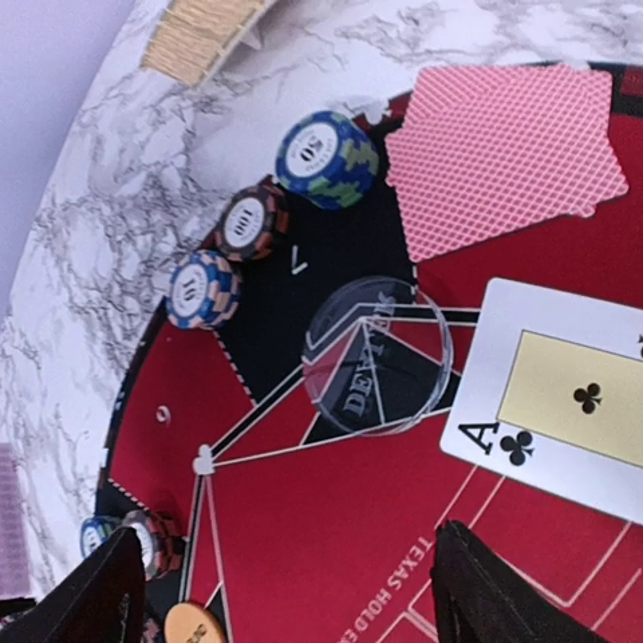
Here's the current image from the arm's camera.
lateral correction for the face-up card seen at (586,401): right
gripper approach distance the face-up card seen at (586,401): 4 cm
